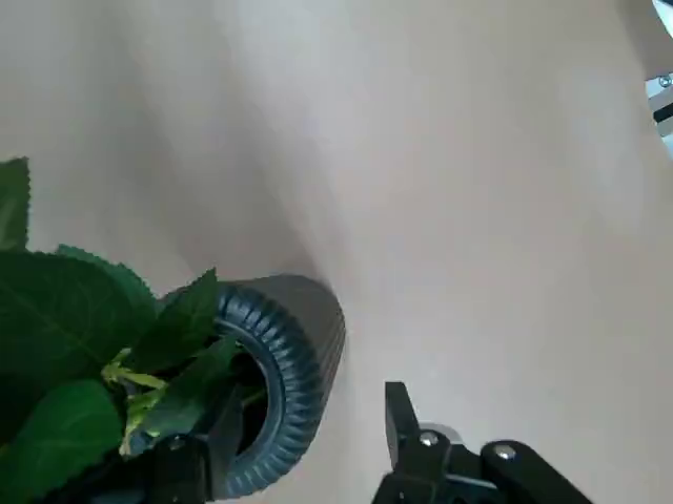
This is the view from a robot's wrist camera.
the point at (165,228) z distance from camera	0.371 meters
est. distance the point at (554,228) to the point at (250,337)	0.310 meters
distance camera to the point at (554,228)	0.367 meters
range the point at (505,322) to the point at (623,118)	0.220 meters
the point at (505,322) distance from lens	0.362 meters
